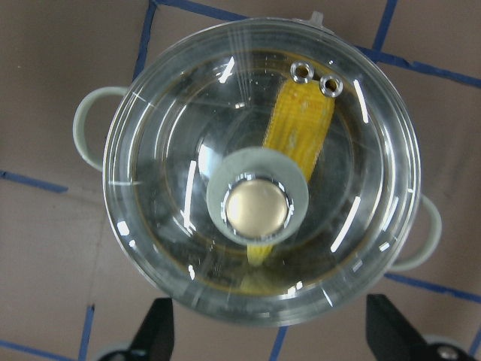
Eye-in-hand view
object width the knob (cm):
6.6
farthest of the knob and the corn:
corn
